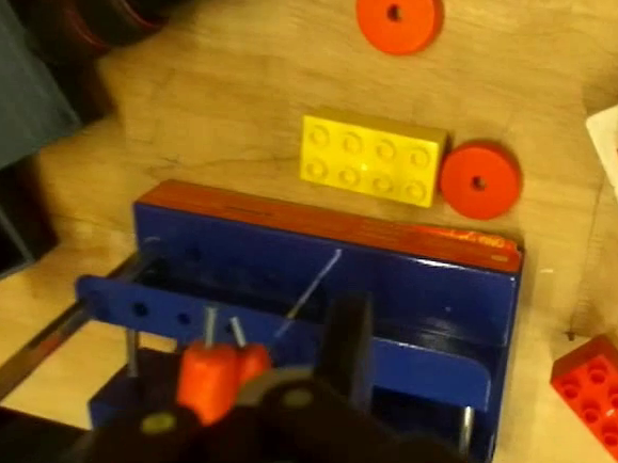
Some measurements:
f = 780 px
What's the camera depth reading for the point at (303,361), in mm? A rough figure will do. Tell me briefly.

About 338 mm.

What's the depth to the point at (238,339), in mm? A rough figure will do. Tell me briefly.

Roughly 344 mm.

Does the point at (25,124) lie beyond 200 mm of the camera? (yes/no)

yes

Depth check: is the point at (85,92) in front of the point at (22,399) from the camera's point of view? (yes/no)

yes

How much distance lies between the point at (550,289) and the point at (22,399), point to point, in mm? A rough figure will do. Tell me briefly.

approx 354 mm

Check: the point at (158,44) nearer than 730 mm to camera? (yes/no)

yes

